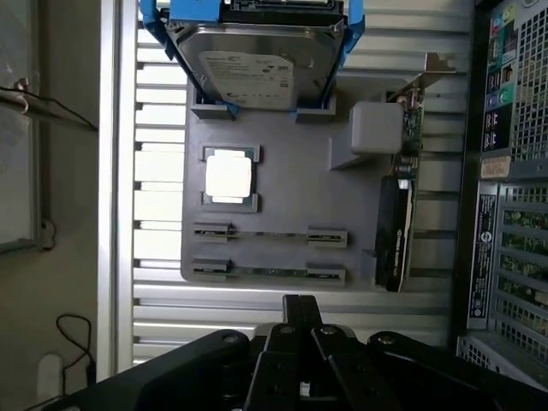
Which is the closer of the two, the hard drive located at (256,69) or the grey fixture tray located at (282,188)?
hard drive
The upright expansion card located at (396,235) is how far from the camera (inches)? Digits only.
10.1
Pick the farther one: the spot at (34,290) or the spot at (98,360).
spot at (34,290)
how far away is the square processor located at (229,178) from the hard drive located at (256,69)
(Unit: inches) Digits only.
4.5
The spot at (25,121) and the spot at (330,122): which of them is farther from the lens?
spot at (25,121)
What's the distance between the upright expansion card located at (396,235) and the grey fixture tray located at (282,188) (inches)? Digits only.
4.7
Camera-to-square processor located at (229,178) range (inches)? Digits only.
12.6
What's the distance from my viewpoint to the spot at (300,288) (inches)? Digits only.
13.7
